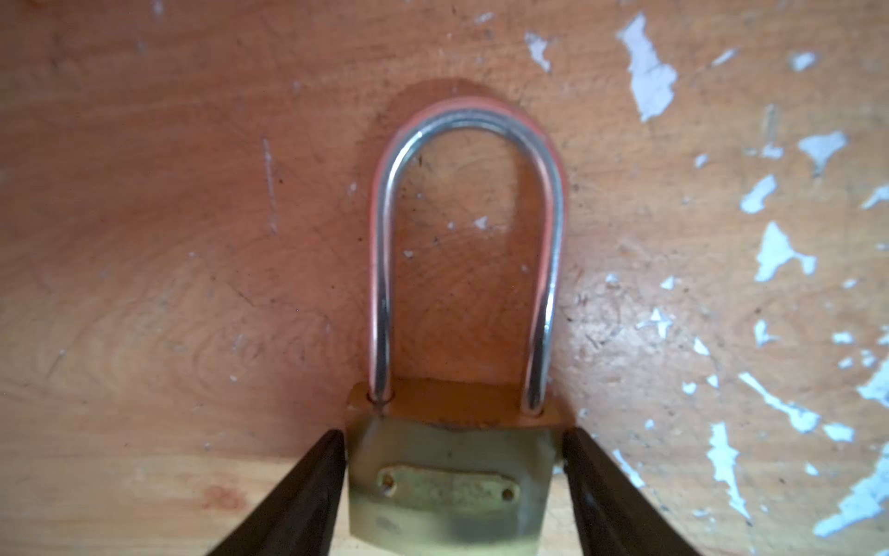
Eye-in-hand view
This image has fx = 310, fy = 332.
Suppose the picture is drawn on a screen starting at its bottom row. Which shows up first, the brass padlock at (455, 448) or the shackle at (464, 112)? the brass padlock
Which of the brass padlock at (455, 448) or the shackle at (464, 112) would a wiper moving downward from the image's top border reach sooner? the shackle
